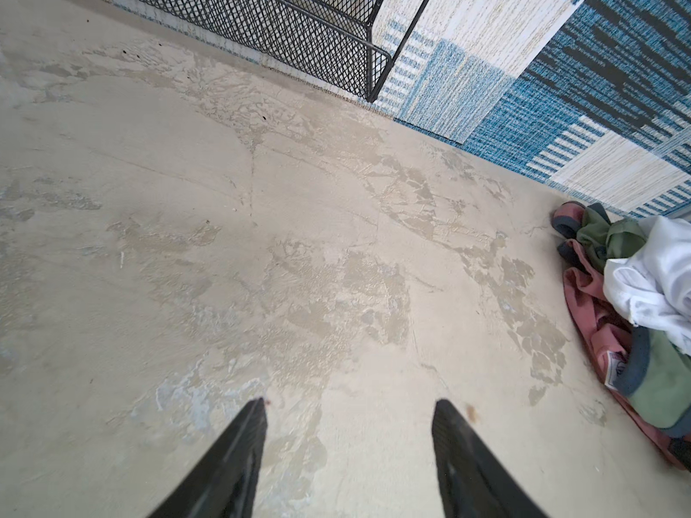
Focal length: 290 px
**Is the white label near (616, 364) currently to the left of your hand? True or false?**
False.

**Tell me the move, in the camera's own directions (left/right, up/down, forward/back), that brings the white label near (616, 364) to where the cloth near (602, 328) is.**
Left 0.1 inches, up 1.4 inches, forward 0.7 inches.

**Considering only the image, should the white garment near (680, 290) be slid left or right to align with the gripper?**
Left.

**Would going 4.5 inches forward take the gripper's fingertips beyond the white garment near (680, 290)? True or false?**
False.

